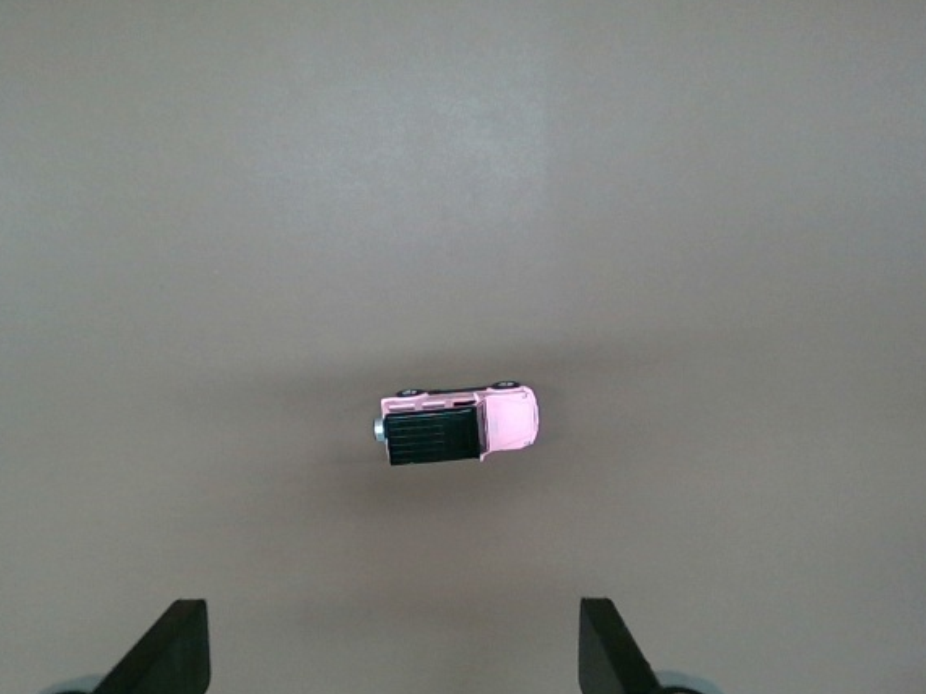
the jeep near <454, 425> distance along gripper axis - 0.292 meters
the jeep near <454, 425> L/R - Right
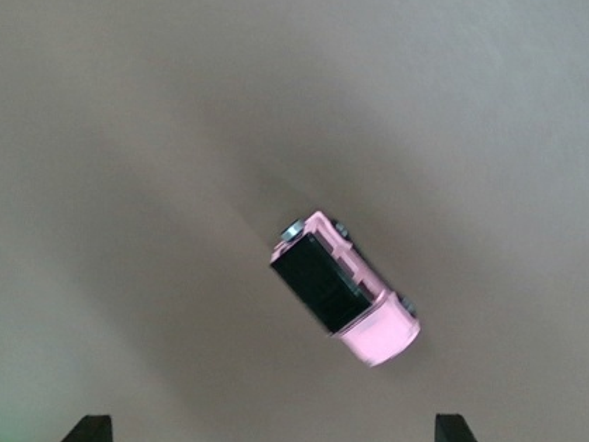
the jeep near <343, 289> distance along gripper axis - 0.205 meters
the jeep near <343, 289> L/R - Right
